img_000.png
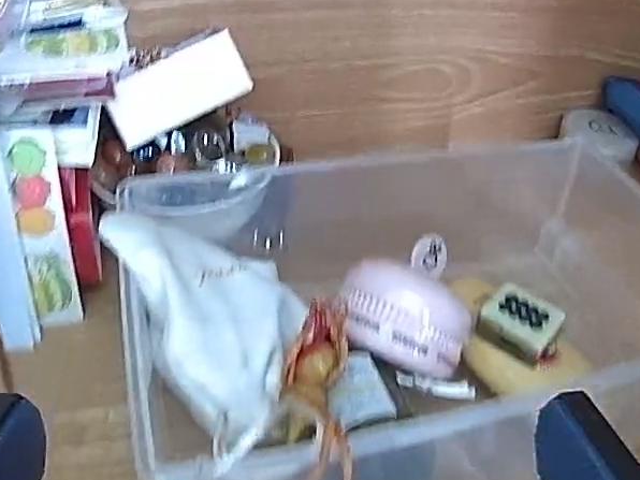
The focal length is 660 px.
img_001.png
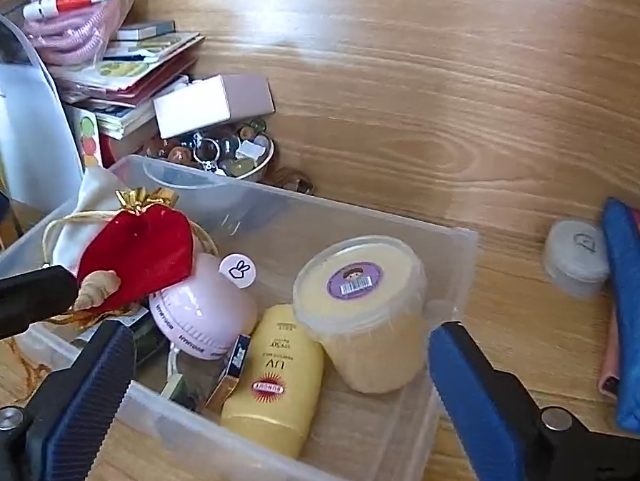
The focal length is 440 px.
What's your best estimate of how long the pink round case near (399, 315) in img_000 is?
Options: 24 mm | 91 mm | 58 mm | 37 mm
58 mm
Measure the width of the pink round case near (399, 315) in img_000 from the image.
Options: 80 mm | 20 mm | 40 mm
40 mm
